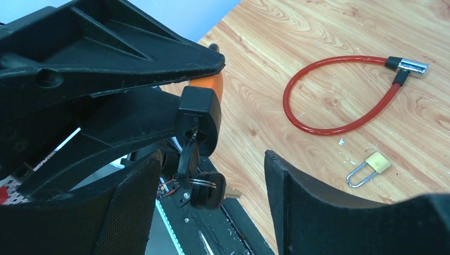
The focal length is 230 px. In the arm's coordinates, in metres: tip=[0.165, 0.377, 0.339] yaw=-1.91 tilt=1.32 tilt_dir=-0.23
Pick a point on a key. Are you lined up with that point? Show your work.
Key: at (187, 156)
Going straight down, the gripper lands at: (213, 156)
Gap right in the image ≈ -0.002 m
Gap up in the image ≈ -0.008 m
Image right, in the arm's axes = (cos(yaw), sin(yaw)) = (cos(-1.91), sin(-1.91)) = (-0.333, -0.943)
Image up, in the arm's axes = (-sin(yaw), cos(yaw)) = (0.943, -0.333)
Move = gap right · image right + gap up · image up = -0.002 · (-0.333, -0.943) + (-0.008) · (0.943, -0.333) = (-0.007, 0.005) m
Target = tip + move = (0.165, 0.377) + (-0.007, 0.005) = (0.158, 0.382) m
Distance to move = √((-0.007)² + 0.005²) = 0.009 m
Lined up (within 0.02 m)? 0.009 < 0.02, so yes
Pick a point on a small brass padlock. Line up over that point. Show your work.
Small brass padlock: at (371, 166)
Going straight down, the gripper lands at: (213, 156)
Gap right in the image ≈ 0.144 m
Gap up in the image ≈ 0.053 m, ignoring height (the point only appears below the landing spot because of the viewpoint)
Image right, in the arm's axes = (cos(yaw), sin(yaw)) = (cos(-1.91), sin(-1.91)) = (-0.333, -0.943)
Image up, in the arm's axes = (-sin(yaw), cos(yaw)) = (0.943, -0.333)
Move = gap right · image right + gap up · image up = 0.144 · (-0.333, -0.943) + 0.053 · (0.943, -0.333) = (0.002, -0.153) m
Target = tip + move = (0.165, 0.377) + (0.002, -0.153) = (0.167, 0.224) m
Distance to move = √(0.002² + (-0.153)²) = 0.153 m
Lined up already (within 0.02 m)? 0.153 ≥ 0.02, so no
